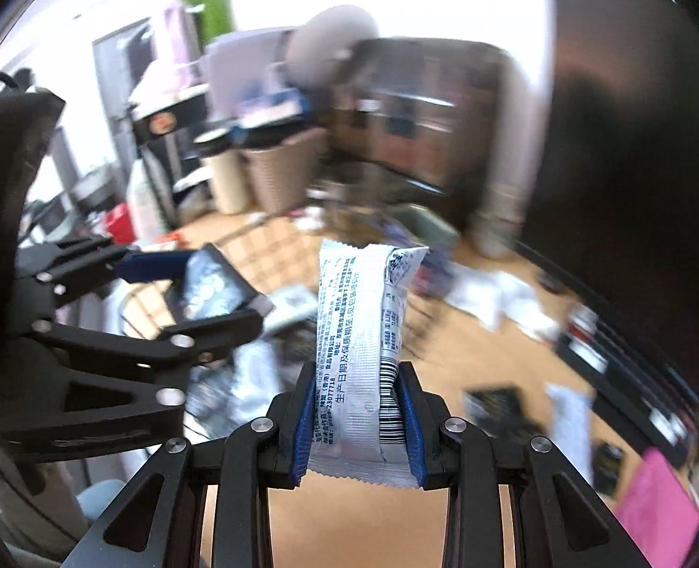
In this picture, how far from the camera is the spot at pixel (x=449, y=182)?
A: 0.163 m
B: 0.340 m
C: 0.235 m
B: 0.340 m
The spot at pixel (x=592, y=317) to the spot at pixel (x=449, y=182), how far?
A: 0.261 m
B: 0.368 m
A: 0.261 m
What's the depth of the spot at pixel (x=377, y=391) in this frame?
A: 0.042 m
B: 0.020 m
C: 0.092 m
C: 0.092 m
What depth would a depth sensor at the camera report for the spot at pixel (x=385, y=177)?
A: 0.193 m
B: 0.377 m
B: 0.377 m
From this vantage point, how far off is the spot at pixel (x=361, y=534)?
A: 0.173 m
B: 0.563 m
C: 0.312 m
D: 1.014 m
A: 0.173 m
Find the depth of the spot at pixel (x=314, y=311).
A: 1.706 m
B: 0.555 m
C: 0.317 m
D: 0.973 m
C: 0.317 m
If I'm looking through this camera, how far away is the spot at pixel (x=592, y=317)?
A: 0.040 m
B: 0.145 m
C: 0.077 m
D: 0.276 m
D: 0.276 m
